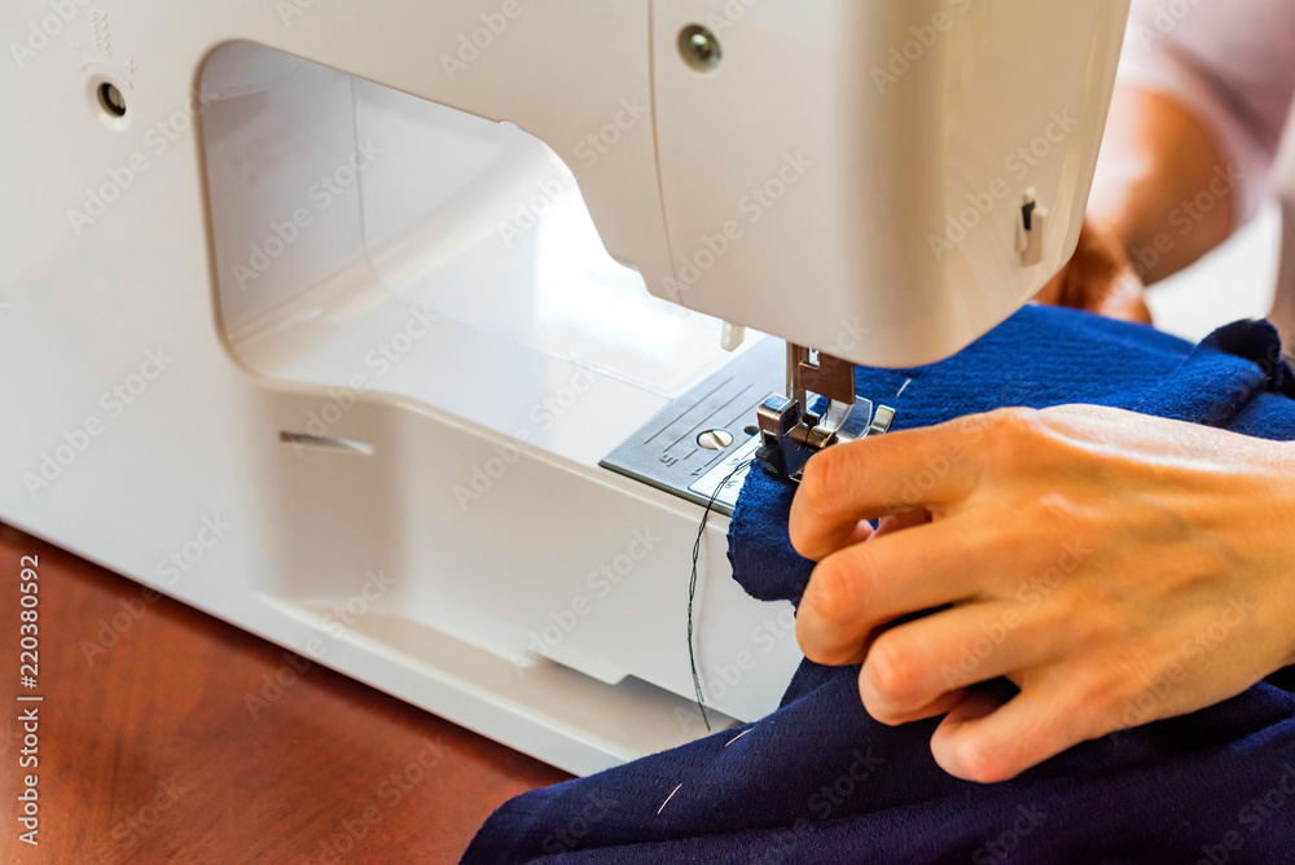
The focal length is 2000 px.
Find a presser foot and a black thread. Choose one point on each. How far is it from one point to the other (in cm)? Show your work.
Presser foot: pixel (812, 425), depth: about 52.0 cm
Black thread: pixel (693, 584), depth: about 55.0 cm
Offset across the image: about 5.3 cm
Depth offset = 55.0 - 52.0 = 3.0 cm
Total distance = sqrt(offset across the image^2 + depth offset^2) = sqrt(5.3^2 + 3.0^2) = 6.1 cm
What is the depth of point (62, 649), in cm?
62.2
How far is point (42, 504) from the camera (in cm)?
66.4
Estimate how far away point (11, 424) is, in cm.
65.7
